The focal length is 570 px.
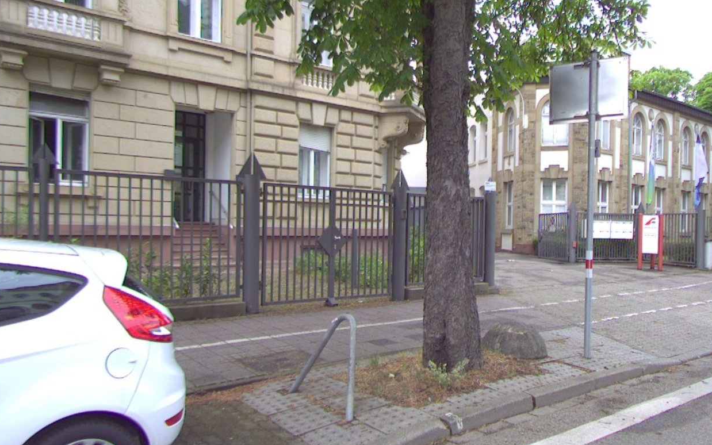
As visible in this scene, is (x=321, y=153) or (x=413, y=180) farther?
(x=413, y=180)

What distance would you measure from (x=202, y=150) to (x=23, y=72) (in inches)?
194

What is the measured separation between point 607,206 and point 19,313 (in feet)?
87.3

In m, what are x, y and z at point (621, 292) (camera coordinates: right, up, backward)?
(5.89, -1.51, -12.19)

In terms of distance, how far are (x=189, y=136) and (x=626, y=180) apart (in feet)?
64.3

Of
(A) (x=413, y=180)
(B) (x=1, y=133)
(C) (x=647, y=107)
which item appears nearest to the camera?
(B) (x=1, y=133)

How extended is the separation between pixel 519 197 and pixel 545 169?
170 centimetres

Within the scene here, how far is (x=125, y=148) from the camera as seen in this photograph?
44.2ft

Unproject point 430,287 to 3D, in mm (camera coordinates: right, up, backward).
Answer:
(732, -613, -5524)

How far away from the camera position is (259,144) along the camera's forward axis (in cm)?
1515

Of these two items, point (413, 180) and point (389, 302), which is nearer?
point (389, 302)

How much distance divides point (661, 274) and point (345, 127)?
10163 mm

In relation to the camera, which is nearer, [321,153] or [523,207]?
[321,153]

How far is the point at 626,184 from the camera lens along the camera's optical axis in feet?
85.6

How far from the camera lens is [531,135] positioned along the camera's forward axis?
25111 millimetres

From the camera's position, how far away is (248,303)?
8764mm

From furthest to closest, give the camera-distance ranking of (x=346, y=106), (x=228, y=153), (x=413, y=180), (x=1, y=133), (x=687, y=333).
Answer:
(x=413, y=180) → (x=346, y=106) → (x=228, y=153) → (x=1, y=133) → (x=687, y=333)

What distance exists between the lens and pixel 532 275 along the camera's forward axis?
15072mm

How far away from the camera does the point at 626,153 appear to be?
2619 cm

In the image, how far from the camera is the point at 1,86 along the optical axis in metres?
12.2

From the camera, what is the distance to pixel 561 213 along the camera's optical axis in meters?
21.3

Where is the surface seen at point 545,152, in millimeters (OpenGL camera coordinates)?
(8543, 3057, -25027)

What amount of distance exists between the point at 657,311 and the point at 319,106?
10155 mm
